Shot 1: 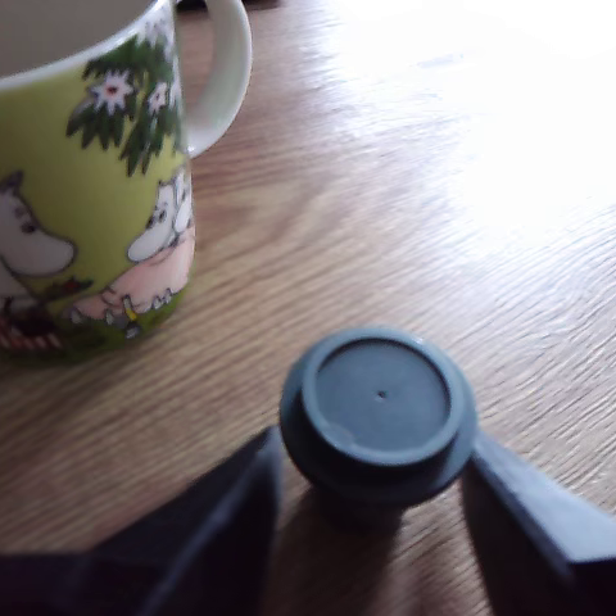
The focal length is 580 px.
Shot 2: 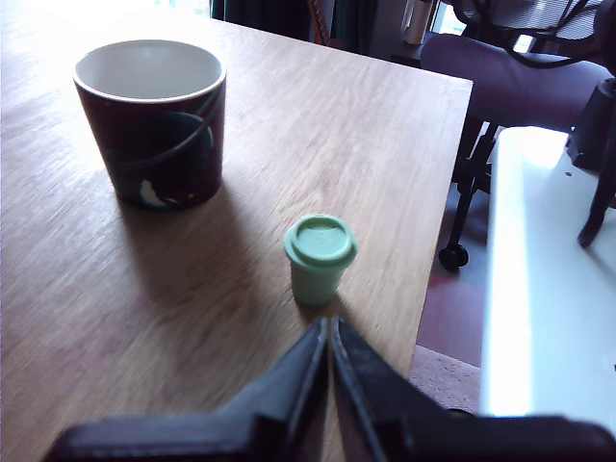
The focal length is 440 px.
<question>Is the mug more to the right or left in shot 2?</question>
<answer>left</answer>
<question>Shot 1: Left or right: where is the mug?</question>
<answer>left</answer>
